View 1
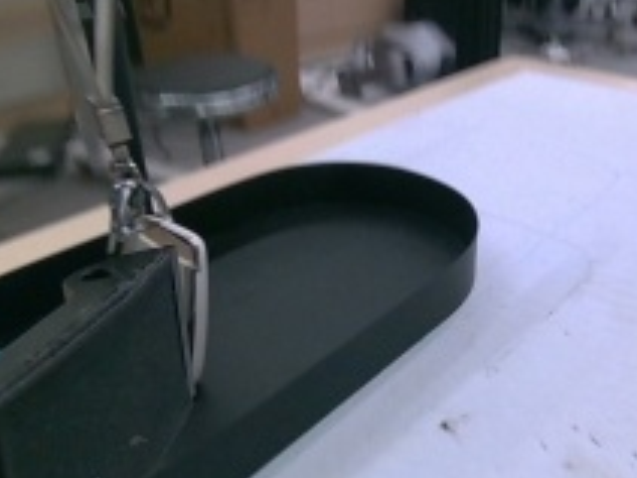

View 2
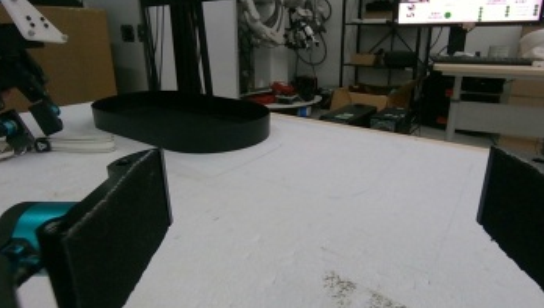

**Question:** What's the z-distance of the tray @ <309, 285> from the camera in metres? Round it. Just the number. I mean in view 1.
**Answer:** 0.35

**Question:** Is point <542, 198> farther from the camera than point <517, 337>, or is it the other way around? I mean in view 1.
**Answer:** point <542, 198>

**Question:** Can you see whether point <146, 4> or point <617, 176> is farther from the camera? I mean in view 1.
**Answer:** point <146, 4>

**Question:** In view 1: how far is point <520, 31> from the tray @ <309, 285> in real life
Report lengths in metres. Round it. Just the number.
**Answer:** 3.97

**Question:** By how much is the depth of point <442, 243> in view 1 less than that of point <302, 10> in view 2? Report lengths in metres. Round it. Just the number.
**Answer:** 2.50

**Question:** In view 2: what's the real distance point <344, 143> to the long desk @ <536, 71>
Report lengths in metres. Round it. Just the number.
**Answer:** 1.15

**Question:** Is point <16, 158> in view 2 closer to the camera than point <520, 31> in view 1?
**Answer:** Yes.

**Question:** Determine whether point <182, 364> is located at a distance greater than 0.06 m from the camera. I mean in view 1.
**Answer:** Yes.

